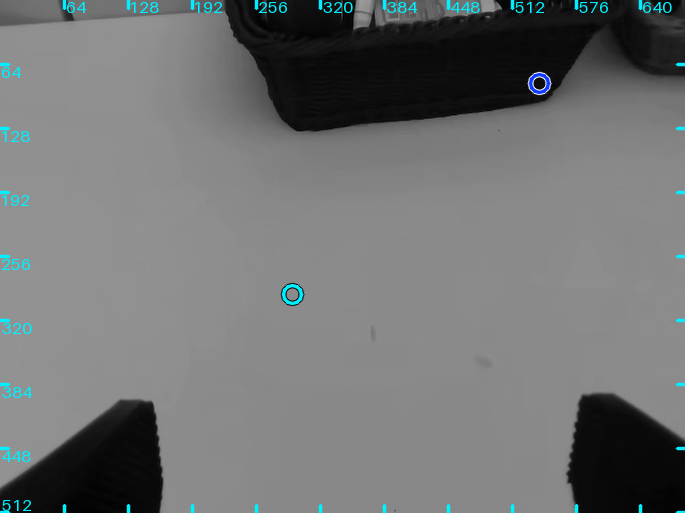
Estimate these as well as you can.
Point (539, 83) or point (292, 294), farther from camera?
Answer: point (539, 83)
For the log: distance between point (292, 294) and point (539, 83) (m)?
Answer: 0.262 m
